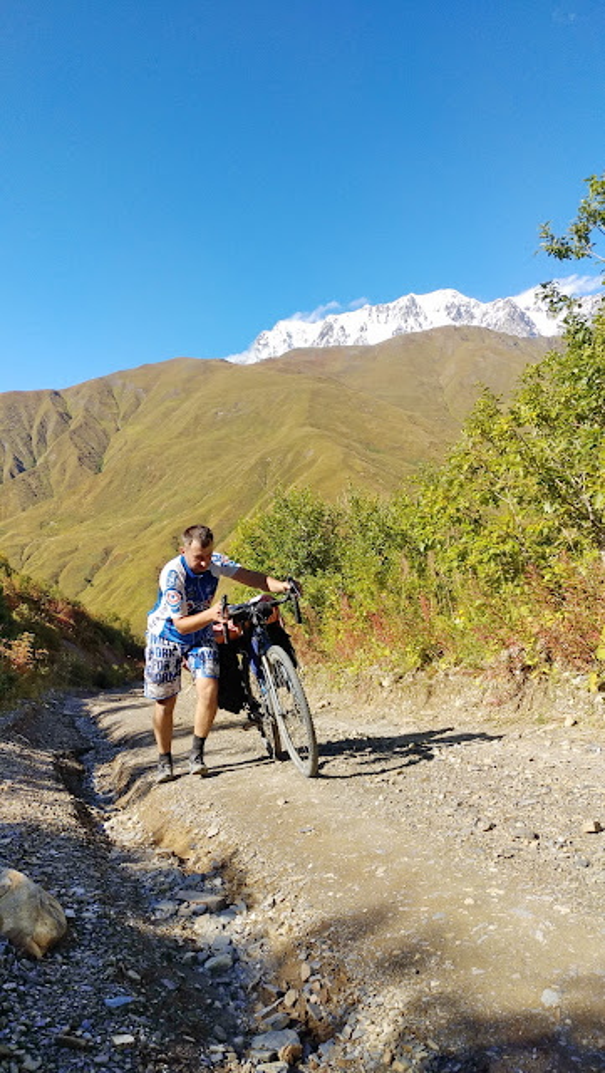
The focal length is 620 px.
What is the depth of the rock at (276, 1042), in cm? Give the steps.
Edge pixels: (251, 1047), (300, 1042)
Physical span ≈ 19.1 cm
Apparent span = √((300 - 251)² + (1047 - 1042)²) = 49 px
Depth = focal length · physical span / apparent span = 620 · 19.1 / 49 = 241.7 cm
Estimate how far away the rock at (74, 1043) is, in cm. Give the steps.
Edge pixels: (54, 1038), (89, 1046)
Physical span ≈ 12.4 cm
Apparent span = √((89 - 54)² + (1046 - 1038)²) = 36 px
Depth = focal length · physical span / apparent span = 620 · 12.4 / 36 = 213.6 cm
